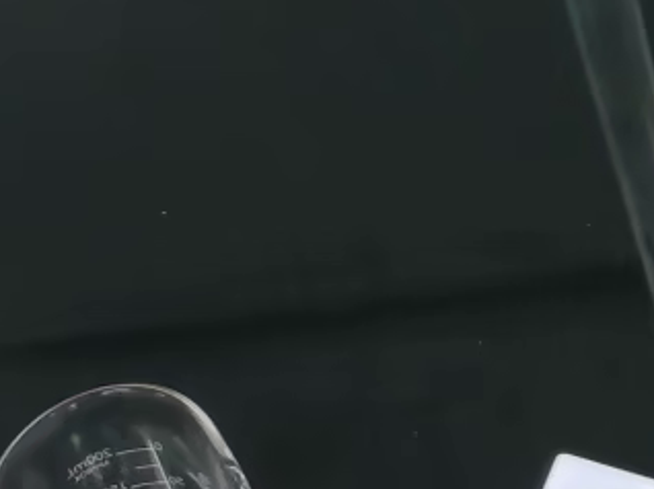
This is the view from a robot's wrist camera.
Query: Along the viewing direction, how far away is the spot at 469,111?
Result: 23.0 inches
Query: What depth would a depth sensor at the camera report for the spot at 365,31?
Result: 25.3 inches
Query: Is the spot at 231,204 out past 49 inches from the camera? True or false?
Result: false
